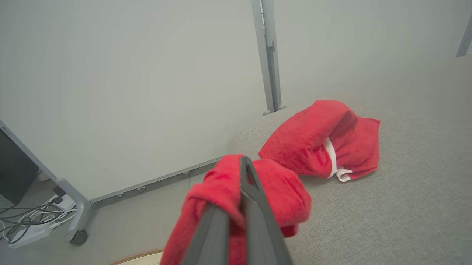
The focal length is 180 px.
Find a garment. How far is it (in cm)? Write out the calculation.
Position in the image: (323, 144)
Opposite edges: (315, 175), (327, 100)
Apparent size = sqrt((327 - 315)^2 + (175 - 100)^2) = 76 px
Real size: about 11.1 cm
Distance from the camera = focal length * real size / apparent size = 180 * 11.1 / 76 = 26.3 cm
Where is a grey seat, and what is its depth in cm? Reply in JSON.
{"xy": [391, 216], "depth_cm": 20.0}
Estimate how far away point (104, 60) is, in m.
0.569
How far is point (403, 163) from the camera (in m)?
0.247
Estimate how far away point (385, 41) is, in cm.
73.7
